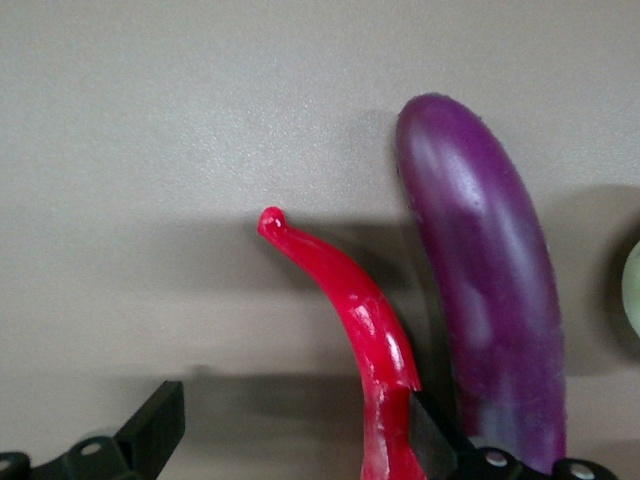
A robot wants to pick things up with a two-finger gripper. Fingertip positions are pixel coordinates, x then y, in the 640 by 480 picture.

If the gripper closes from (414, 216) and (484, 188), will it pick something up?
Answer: No

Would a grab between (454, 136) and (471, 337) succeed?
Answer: No

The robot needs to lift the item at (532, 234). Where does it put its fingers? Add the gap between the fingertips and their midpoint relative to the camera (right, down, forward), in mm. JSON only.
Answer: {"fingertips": [[366, 272], [558, 207]], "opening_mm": 80, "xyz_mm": [55, -2, 151]}

